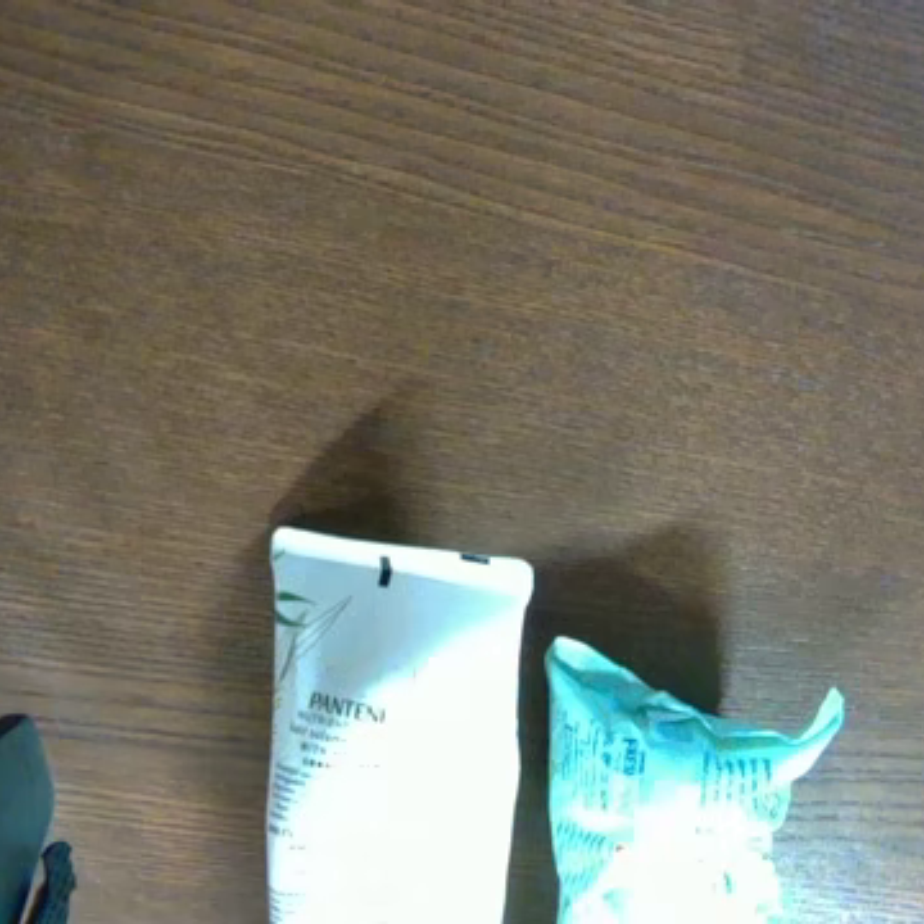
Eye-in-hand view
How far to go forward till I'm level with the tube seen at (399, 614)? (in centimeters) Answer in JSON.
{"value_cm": 9.6}
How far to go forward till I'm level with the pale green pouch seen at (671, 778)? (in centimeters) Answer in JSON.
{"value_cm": 7.8}
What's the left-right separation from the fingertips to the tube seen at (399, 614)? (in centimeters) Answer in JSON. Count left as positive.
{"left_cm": 1.7}
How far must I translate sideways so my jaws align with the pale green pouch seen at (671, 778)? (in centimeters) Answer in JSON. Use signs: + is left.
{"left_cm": -5.0}
